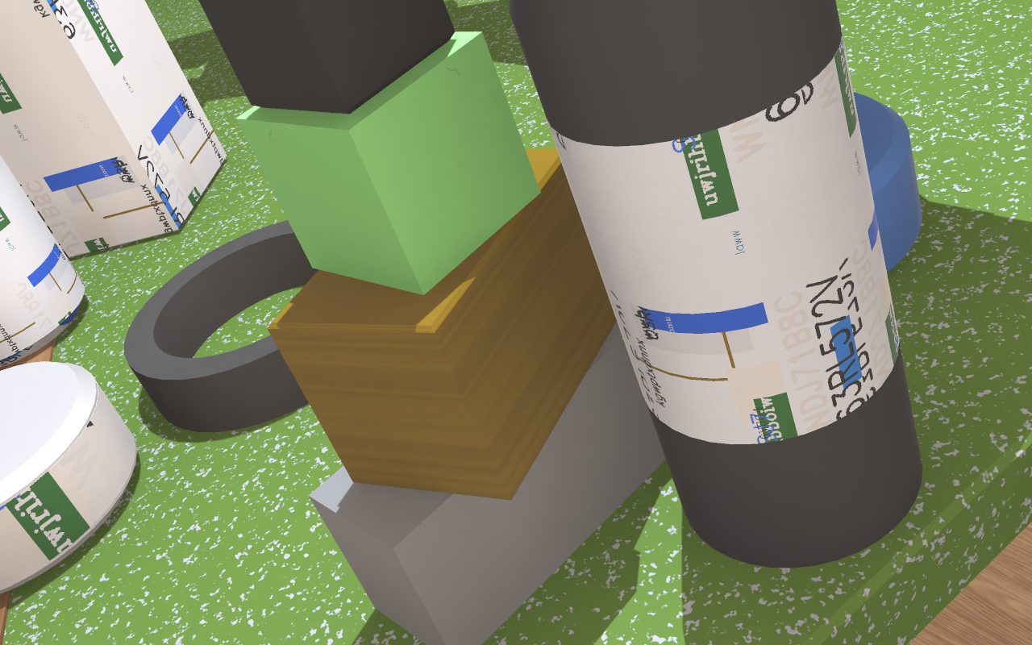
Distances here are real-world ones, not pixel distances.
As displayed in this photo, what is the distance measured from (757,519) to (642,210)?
0.085 meters

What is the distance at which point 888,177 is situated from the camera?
1.083ft

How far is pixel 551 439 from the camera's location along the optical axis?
282 mm

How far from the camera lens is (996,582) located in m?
1.123

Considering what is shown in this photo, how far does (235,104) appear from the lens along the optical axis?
677mm

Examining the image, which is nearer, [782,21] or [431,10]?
[782,21]

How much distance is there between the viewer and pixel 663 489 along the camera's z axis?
30.5cm

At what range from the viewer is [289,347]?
0.254m

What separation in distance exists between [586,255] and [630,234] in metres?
0.056

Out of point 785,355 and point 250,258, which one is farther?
point 250,258

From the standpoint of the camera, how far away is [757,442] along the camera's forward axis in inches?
9.78

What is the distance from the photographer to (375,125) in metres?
0.224

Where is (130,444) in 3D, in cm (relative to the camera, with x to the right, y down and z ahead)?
(-13.0, 4.1, 39.1)

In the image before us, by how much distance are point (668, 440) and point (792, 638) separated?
0.051 meters

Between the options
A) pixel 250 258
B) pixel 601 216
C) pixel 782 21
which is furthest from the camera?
pixel 250 258

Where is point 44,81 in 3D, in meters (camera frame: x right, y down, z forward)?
(-0.207, -0.106, 0.509)

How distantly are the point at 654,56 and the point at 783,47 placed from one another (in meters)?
0.023
